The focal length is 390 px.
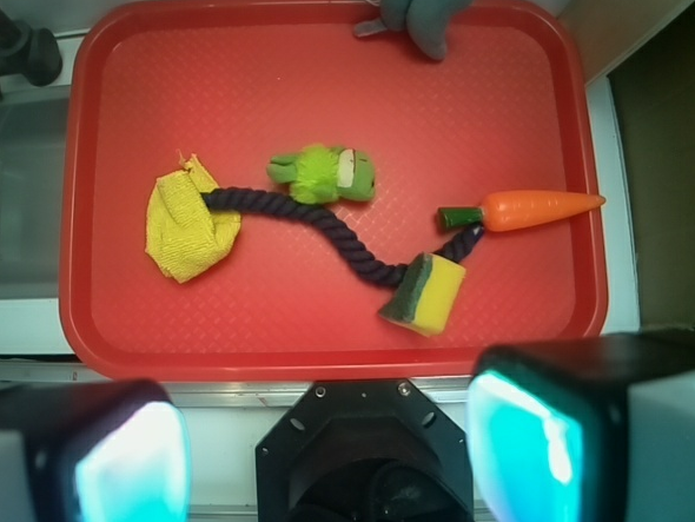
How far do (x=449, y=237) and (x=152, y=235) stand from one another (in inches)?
8.50

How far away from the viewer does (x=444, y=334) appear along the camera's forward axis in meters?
0.293

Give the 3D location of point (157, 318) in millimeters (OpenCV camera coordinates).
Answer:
(-143, 43, 284)

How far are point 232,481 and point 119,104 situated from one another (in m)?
0.307

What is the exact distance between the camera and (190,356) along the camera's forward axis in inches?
10.99

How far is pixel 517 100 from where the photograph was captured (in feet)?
1.033

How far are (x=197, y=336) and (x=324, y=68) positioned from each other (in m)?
0.231

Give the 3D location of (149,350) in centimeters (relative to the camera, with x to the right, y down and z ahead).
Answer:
(-14.9, 6.7, 28.1)

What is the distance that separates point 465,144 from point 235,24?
211 millimetres

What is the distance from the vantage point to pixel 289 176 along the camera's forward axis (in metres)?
0.271

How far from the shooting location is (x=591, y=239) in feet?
0.979

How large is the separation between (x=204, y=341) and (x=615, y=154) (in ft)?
1.206

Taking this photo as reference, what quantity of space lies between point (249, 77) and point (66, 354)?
0.855ft

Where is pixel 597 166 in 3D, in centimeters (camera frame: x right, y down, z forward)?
(20.9, -7.9, 32.0)

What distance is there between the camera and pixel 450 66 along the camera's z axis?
31.4cm

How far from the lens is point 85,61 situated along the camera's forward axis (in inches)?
11.34

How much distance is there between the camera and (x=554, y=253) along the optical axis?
0.305 metres

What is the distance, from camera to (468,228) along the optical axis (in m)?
0.293
